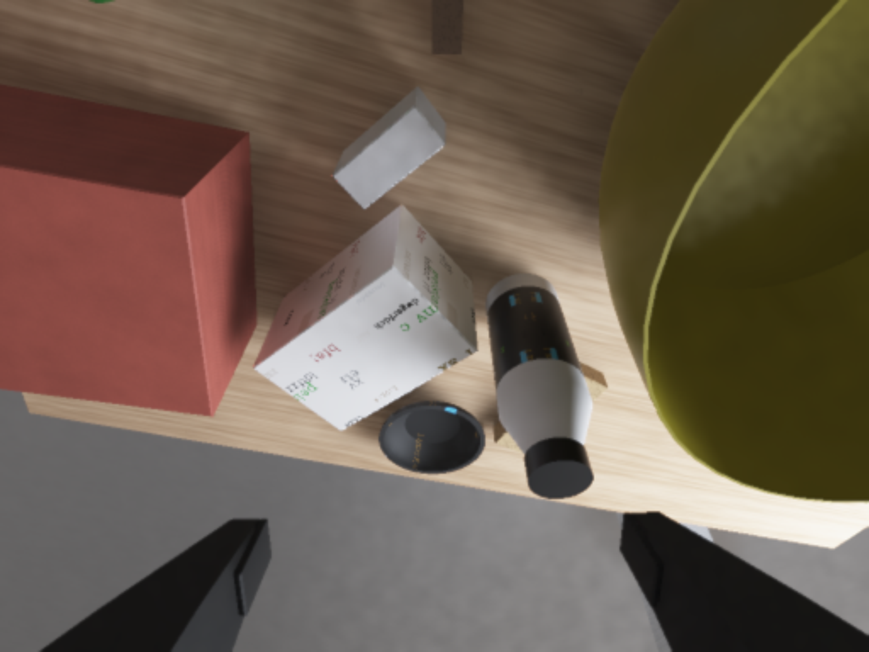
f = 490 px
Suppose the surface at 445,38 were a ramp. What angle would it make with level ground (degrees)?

0

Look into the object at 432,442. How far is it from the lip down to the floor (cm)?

1.7

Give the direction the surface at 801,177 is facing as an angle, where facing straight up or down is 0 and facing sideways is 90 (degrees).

0

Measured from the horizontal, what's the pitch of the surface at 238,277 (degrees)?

90

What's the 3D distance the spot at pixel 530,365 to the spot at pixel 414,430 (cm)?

18.4

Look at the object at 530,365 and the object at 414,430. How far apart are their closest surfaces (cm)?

6.8

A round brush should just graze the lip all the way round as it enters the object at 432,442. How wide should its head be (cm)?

7.7

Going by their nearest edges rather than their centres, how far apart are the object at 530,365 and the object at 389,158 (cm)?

10.2

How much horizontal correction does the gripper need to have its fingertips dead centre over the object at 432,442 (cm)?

22.1

